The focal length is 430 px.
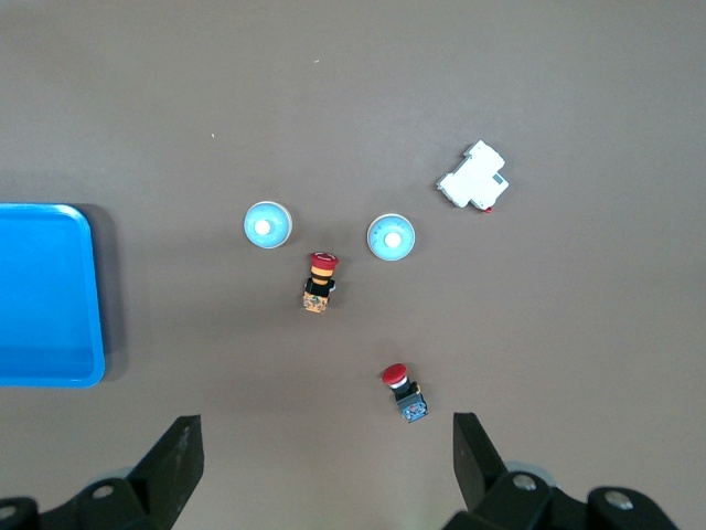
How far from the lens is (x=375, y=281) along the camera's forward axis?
601mm

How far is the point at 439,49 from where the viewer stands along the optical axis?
53.9cm

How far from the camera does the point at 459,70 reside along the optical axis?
543 mm

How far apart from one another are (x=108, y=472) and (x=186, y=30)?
0.67 metres

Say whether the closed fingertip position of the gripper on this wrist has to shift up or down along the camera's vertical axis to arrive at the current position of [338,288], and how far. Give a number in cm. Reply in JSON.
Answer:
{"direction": "up", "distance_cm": 2.9}

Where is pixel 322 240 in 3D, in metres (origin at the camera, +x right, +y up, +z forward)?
(-0.045, 0.037, 0.592)

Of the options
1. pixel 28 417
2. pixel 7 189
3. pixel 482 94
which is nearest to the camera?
pixel 482 94

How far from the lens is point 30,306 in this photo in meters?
0.62

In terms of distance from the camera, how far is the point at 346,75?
0.55 meters

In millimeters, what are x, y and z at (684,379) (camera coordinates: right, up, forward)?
(477, -163, 613)

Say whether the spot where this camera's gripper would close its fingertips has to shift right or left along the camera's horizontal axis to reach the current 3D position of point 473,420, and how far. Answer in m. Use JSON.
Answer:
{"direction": "right", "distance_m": 0.050}

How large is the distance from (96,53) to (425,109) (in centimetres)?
43.6

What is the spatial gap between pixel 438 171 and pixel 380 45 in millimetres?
176

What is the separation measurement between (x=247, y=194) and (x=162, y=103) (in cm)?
16.2

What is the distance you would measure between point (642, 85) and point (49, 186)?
31.57 inches

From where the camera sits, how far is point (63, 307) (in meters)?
0.62

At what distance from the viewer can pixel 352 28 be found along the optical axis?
537 mm

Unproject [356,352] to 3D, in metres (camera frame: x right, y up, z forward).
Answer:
(0.002, -0.125, 0.622)

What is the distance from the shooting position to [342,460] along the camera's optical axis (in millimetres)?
657

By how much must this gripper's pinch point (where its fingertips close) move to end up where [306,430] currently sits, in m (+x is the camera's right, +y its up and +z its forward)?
(-0.064, -0.189, 0.485)

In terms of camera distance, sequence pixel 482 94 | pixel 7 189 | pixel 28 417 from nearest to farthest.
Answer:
pixel 482 94, pixel 7 189, pixel 28 417

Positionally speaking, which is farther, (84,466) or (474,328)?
(84,466)

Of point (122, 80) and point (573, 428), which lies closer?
point (122, 80)

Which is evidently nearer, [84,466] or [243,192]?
[243,192]

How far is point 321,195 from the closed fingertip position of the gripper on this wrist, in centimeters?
44.6

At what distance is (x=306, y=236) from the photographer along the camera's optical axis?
1.942 feet

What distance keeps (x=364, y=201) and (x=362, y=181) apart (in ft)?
0.09
